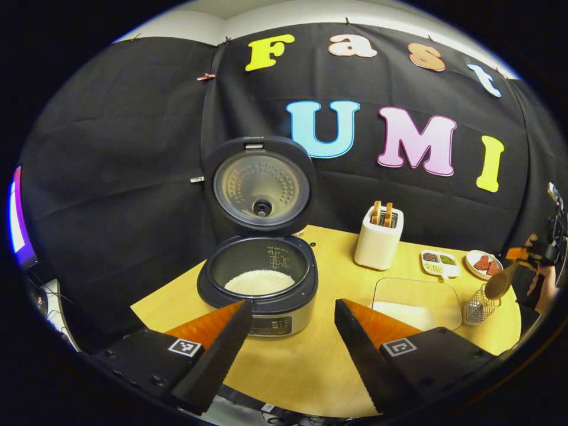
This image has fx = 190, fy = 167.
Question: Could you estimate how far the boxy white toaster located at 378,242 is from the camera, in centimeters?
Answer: Roughly 48.1 cm from the viewpoint.

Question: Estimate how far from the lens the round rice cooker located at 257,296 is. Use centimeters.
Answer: Close to 27.2 cm.

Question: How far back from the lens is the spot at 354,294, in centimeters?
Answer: Around 43.3 cm.

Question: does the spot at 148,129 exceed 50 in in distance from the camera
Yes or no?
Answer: No

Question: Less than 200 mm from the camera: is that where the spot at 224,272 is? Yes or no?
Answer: No

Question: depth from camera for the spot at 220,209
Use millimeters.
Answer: Roughly 426 mm from the viewpoint.

